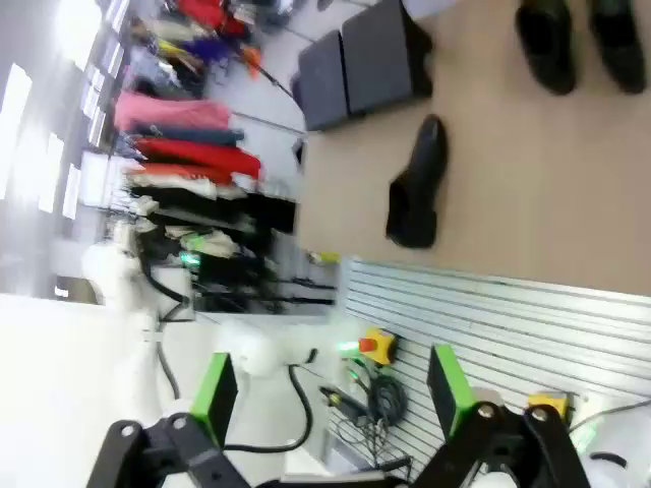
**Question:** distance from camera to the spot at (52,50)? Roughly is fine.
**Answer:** about 288 centimeters

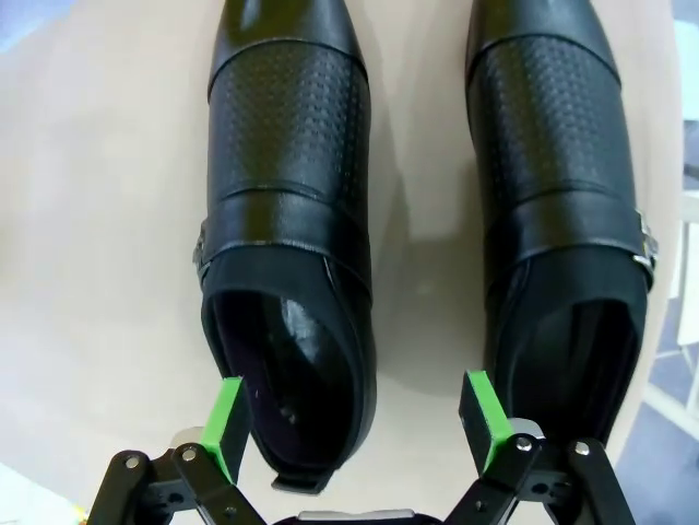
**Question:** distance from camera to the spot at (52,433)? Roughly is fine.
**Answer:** about 37 centimeters

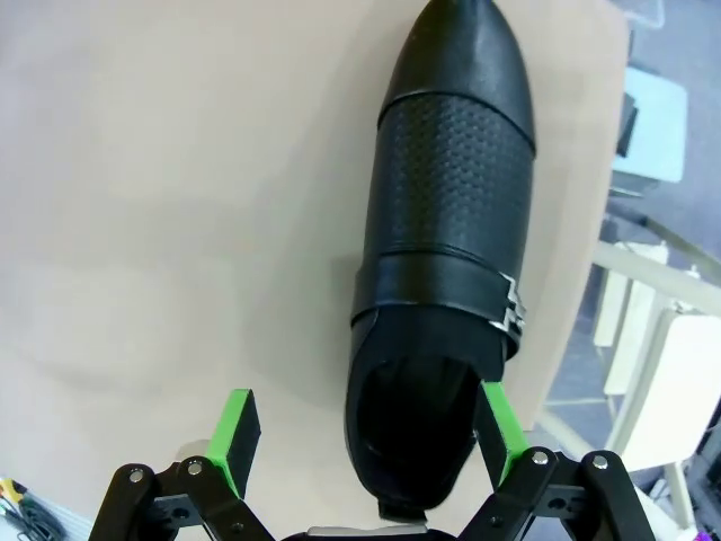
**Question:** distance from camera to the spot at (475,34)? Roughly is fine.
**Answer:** about 17 centimeters

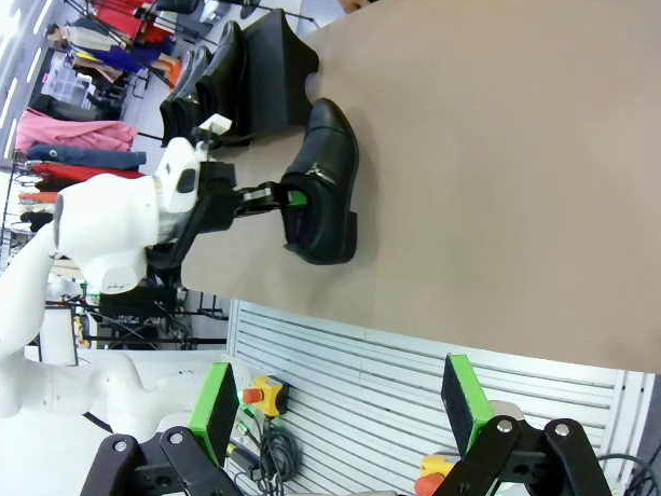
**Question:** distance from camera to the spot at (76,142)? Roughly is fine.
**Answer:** about 170 centimeters

